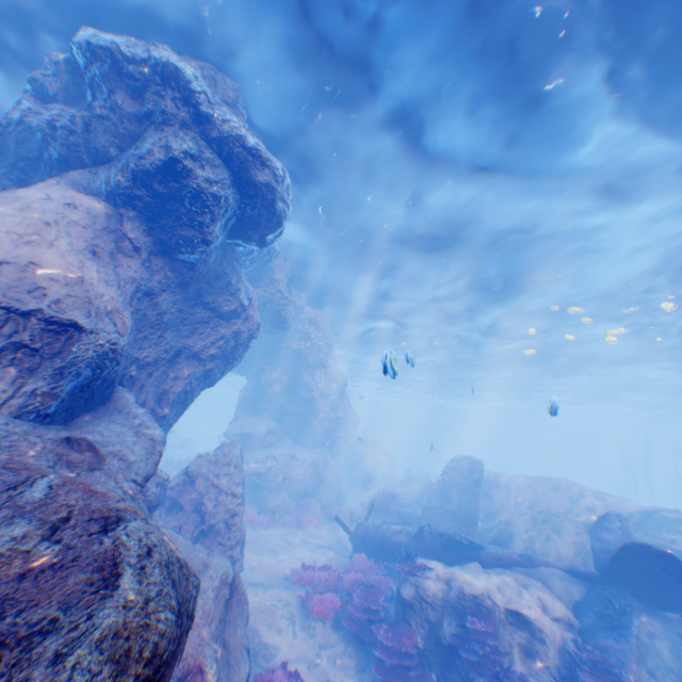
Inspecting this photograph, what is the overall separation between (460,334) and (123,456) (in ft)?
79.0

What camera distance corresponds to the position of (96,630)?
186 centimetres

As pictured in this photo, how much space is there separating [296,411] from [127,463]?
60.7 feet

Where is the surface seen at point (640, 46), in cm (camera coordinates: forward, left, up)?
(770, -677, 665)

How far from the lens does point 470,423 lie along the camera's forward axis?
7981cm

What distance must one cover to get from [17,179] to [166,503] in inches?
367

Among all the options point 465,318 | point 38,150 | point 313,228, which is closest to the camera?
point 38,150

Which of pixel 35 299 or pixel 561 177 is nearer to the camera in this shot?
pixel 35 299

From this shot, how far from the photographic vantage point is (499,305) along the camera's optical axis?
20.5m

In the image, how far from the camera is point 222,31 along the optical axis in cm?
813

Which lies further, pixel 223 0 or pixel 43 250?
pixel 223 0

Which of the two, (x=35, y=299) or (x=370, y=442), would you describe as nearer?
(x=35, y=299)

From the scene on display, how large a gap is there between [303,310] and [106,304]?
638 inches

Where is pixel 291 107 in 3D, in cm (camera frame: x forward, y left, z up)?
(979, 142, 671)

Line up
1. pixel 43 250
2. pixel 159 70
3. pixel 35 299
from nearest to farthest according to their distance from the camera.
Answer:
pixel 35 299
pixel 43 250
pixel 159 70

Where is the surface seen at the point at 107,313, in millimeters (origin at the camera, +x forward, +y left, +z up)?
(5762, 3952, 459)

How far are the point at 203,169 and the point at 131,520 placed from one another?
7.00 m

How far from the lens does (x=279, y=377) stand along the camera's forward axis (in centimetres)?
2261

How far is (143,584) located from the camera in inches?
88.3

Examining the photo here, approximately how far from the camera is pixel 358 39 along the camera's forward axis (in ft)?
26.4

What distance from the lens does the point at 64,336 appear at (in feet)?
16.4

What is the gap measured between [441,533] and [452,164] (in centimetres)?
1285

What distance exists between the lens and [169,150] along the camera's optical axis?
6895 millimetres
